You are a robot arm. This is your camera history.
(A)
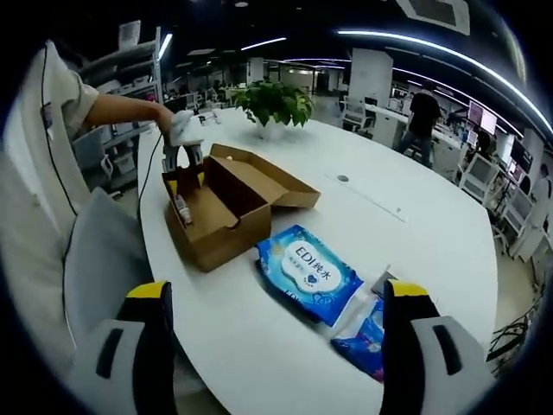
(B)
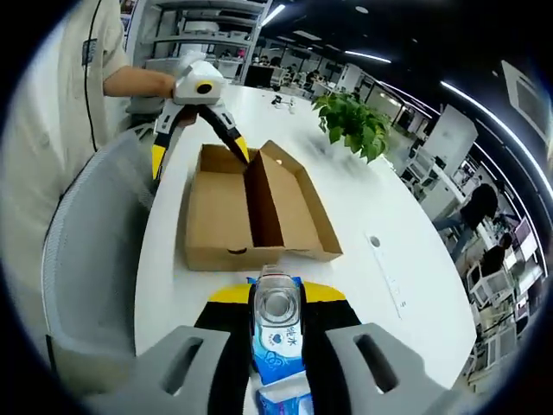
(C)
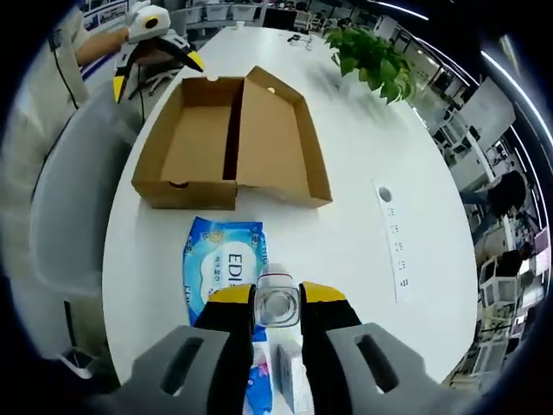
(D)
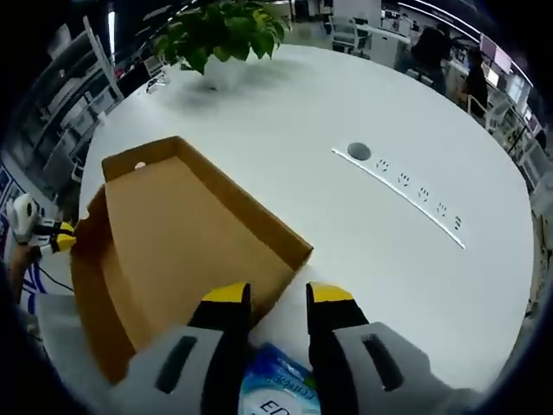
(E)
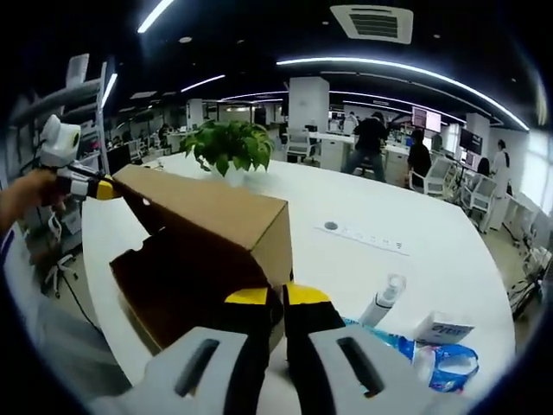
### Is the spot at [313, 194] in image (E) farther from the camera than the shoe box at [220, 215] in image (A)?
Yes

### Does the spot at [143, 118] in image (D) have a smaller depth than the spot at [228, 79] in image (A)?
Yes

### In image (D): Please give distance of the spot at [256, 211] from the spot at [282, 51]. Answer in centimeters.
Around 83.9 cm

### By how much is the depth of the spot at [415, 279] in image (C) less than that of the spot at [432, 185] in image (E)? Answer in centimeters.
150.5 cm

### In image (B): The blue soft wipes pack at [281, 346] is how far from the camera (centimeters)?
Around 21.3 cm

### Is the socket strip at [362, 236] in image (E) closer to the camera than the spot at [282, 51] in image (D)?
Yes

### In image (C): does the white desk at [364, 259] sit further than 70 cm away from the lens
No

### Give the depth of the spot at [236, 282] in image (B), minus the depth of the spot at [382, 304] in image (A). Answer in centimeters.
9.6 cm

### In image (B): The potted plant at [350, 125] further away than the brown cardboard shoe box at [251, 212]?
Yes

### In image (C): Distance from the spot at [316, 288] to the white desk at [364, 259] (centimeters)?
Around 25.6 cm

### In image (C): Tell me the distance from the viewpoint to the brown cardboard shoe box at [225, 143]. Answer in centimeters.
Around 35.1 cm

